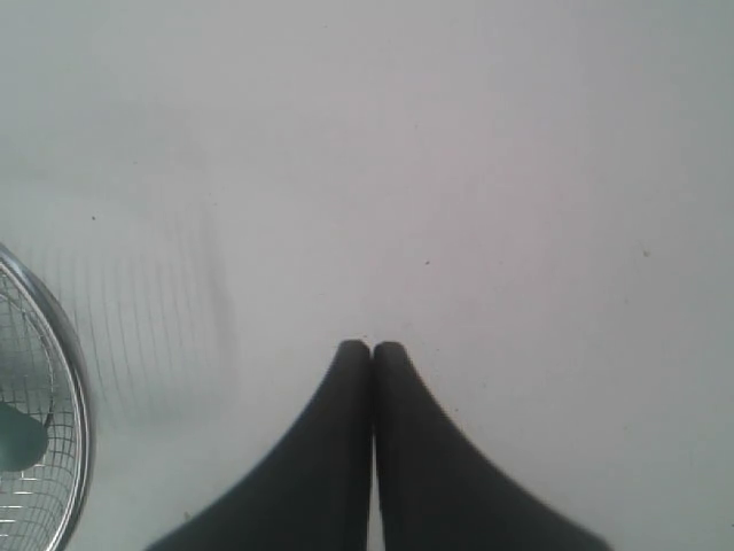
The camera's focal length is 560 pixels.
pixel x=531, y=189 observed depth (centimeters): 27.1
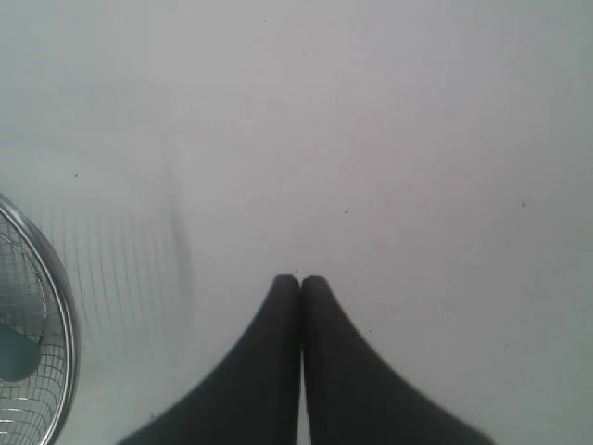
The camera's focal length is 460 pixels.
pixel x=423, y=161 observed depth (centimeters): 27.1
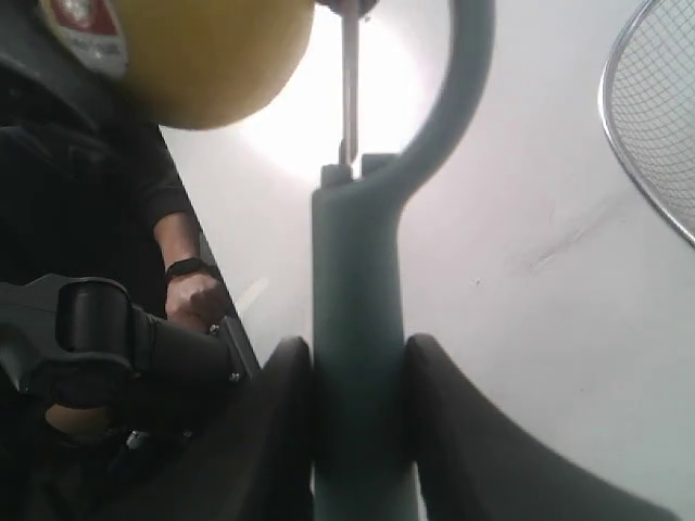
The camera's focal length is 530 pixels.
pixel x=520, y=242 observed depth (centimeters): 35.9
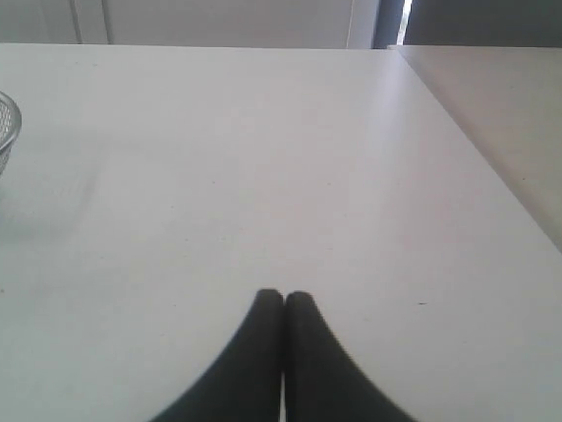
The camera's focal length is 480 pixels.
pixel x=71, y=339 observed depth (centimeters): 29.4
